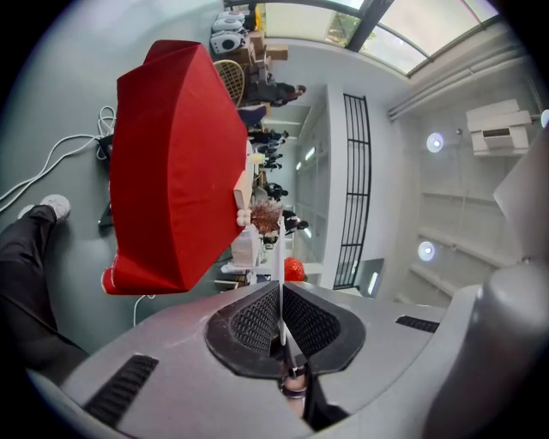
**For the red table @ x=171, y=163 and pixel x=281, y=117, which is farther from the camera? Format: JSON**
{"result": "pixel x=281, y=117"}

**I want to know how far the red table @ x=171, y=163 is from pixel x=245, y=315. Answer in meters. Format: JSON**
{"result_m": 0.29}

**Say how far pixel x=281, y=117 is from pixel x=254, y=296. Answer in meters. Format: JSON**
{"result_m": 6.11}

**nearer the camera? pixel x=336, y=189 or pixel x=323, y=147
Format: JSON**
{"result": "pixel x=336, y=189"}

